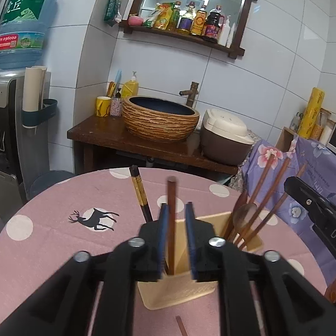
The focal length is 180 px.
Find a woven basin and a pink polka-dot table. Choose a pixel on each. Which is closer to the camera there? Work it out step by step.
Woven basin: pixel (160, 118), depth ≈ 71.2 cm
Pink polka-dot table: pixel (59, 223), depth ≈ 30.3 cm
Comparison: 30.3 < 71.2
Closer to the camera: pink polka-dot table
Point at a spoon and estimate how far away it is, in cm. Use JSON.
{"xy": [242, 215], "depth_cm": 22.4}
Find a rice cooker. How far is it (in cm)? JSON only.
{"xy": [224, 135], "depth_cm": 68.8}
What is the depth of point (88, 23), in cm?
52.6
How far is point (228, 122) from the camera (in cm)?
68.0
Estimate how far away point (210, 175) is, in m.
0.834
